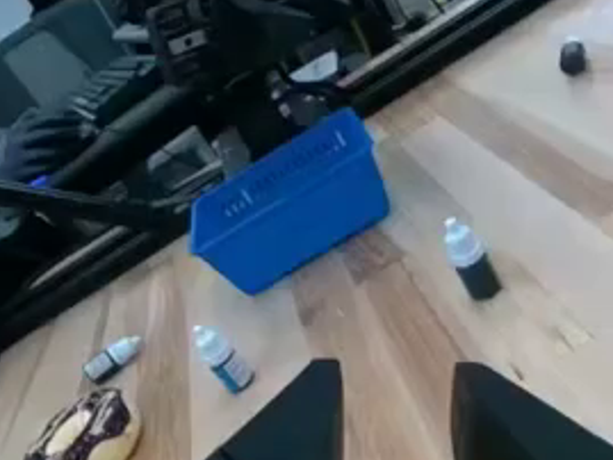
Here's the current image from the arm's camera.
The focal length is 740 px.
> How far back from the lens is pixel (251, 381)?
45.2 centimetres
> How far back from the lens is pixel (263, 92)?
71.5 centimetres
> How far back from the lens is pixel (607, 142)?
45.7 centimetres
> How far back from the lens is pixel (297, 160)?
62.3 centimetres
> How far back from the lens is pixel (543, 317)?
35.4 centimetres
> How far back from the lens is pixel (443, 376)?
36.0 centimetres
